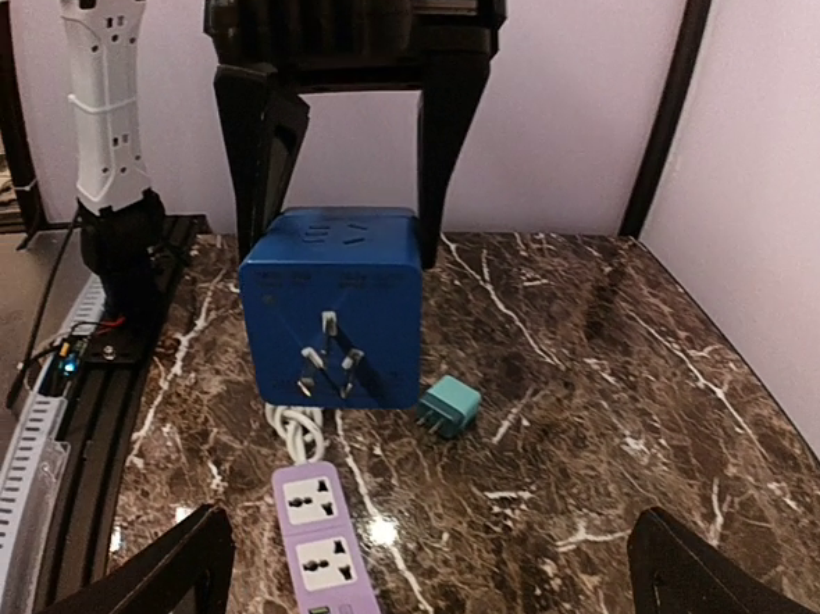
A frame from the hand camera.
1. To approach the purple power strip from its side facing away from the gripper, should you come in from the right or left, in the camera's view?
left
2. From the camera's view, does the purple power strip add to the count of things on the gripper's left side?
yes
